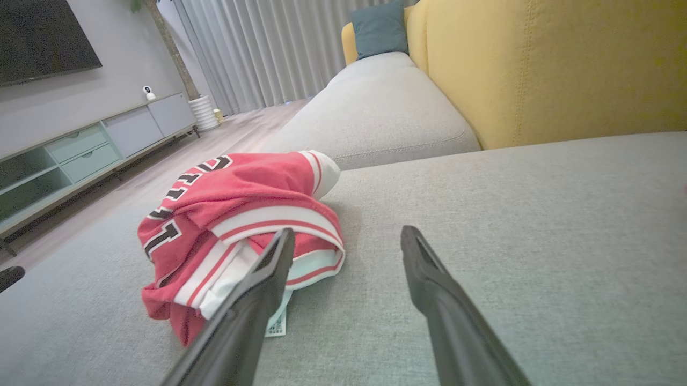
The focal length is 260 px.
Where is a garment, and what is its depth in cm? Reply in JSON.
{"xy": [236, 225], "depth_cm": 17.1}
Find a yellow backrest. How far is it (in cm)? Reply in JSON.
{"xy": [553, 65], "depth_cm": 38.4}
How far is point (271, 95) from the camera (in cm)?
363.8
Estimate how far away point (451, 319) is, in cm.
6.9
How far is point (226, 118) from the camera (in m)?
3.722
